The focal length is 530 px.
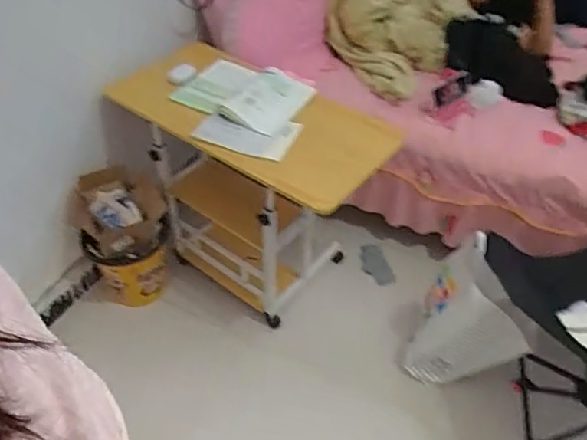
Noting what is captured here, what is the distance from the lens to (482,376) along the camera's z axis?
1557 mm

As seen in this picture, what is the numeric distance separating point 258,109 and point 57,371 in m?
1.235

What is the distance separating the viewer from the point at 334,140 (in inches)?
54.97

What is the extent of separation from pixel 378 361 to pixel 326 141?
0.769 metres

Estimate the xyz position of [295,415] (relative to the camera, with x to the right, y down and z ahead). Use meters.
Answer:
(0.006, 0.648, 1.749)

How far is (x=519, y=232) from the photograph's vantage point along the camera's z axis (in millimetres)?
1744

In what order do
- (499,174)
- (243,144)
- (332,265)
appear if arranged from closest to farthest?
(243,144), (499,174), (332,265)

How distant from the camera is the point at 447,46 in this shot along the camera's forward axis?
2007 millimetres

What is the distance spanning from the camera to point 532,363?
140.1 cm

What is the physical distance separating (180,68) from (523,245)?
123.7 cm

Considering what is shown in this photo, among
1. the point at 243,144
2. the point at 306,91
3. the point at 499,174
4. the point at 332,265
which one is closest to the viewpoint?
the point at 243,144

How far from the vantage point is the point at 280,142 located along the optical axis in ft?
4.431

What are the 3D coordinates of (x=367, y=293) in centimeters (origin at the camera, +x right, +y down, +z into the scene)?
(25.6, 25.3, 182.9)

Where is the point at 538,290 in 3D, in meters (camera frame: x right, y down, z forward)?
(0.706, 0.202, 1.523)

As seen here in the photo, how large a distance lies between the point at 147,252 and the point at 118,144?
347mm

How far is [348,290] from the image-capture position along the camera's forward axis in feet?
5.974

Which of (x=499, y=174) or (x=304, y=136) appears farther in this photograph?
(x=499, y=174)

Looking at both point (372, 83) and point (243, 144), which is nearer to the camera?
point (243, 144)

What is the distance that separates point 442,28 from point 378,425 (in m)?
1.425

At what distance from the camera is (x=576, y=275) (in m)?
1.477

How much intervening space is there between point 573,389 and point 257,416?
37.91 inches

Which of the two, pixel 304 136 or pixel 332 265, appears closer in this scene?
pixel 304 136

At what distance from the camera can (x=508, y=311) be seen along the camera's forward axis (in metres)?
1.382
